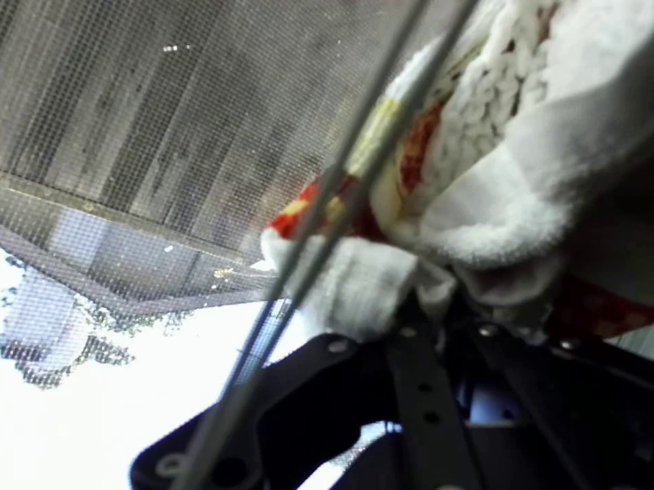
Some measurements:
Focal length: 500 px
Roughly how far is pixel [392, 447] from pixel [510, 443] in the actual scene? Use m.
That's roughly 0.021 m.
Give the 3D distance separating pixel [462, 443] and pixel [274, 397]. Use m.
roughly 0.038 m
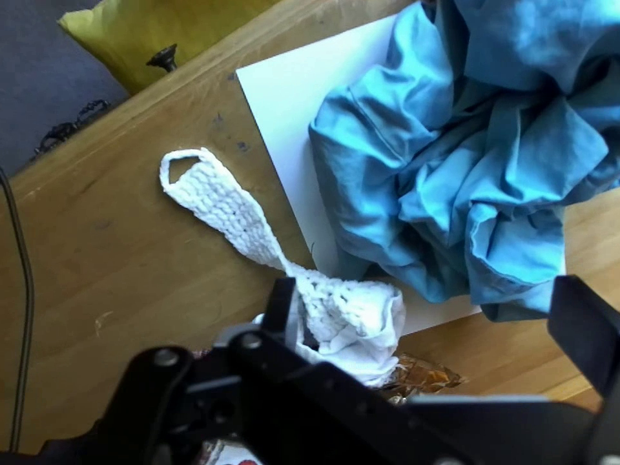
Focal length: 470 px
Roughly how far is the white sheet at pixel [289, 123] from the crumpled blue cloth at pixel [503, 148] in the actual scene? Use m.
That's roughly 0.150 m.
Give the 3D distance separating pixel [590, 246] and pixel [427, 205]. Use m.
roughly 0.221 m
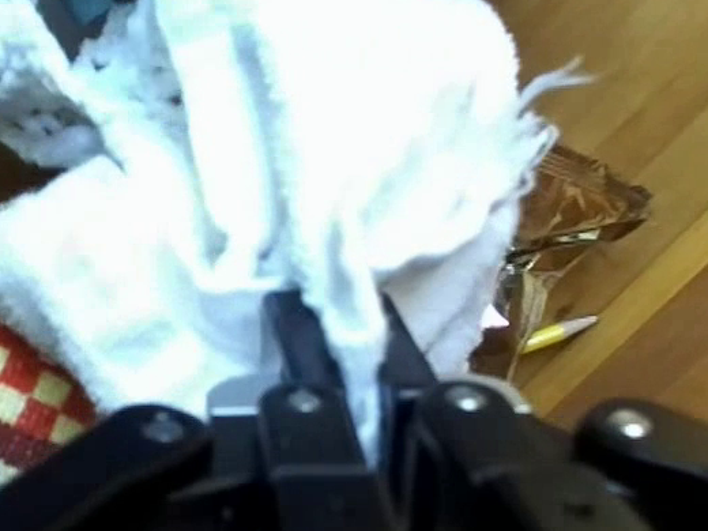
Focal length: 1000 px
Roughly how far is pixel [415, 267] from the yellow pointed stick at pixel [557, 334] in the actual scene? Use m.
That's roughly 0.285 m.
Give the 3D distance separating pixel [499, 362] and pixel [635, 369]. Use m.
roughly 0.061 m
